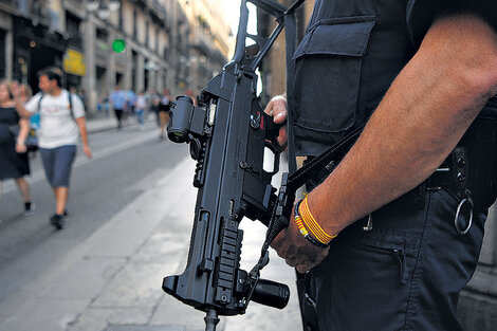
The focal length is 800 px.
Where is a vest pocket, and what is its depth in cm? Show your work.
Location: (330, 75)
Edge pixels: (313, 138), (347, 17)
Apparent span = sqrt((347 - 313)**2 + (138 - 17)**2) = 126 px
Physical span ~ 18.3 cm
Depth = focal length * physical span / apparent span = 800 * 18.3 / 126 = 116.2 cm
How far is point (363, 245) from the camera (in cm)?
112.2
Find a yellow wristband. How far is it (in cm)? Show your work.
Location: (313, 223)
Edge pixels: (300, 203), (327, 243)
Apparent span = sqrt((327 - 300)**2 + (243 - 203)**2) = 48 px
Physical span ~ 6.8 cm
Depth = focal length * physical span / apparent span = 800 * 6.8 / 48 = 113.3 cm
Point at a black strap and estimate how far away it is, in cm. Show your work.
Location: (290, 78)
Edge pixels: (290, 171), (298, 0)
Apparent span = sqrt((298 - 290)**2 + (171 - 0)**2) = 171 px
Physical span ~ 29.8 cm
Depth = focal length * physical span / apparent span = 800 * 29.8 / 171 = 139.4 cm
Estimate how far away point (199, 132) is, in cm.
126.6
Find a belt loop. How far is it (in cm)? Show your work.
Location: (460, 168)
Edge pixels: (459, 146), (460, 191)
Apparent span = sqrt((460 - 459)**2 + (191 - 146)**2) = 45 px
Physical span ~ 6.3 cm
Depth = focal length * physical span / apparent span = 800 * 6.3 / 45 = 112.0 cm
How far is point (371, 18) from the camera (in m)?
1.12
